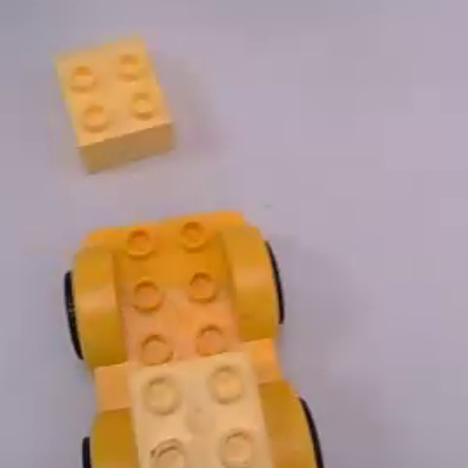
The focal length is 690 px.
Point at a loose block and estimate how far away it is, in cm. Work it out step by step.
Position in the image: (114, 104)
Edges: (99, 46), (133, 160)
Size in the image = √((133 − 99)² + (160 − 46)²) = 119 px
True size ≈ 4.0 cm
Depth = focal length × true size / size in the image = 690 × 4.0 / 119 = 23.2 cm
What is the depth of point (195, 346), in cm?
18.7
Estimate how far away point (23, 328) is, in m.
0.21
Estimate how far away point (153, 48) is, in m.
0.26
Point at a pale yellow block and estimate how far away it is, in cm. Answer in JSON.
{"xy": [207, 463], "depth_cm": 16.0}
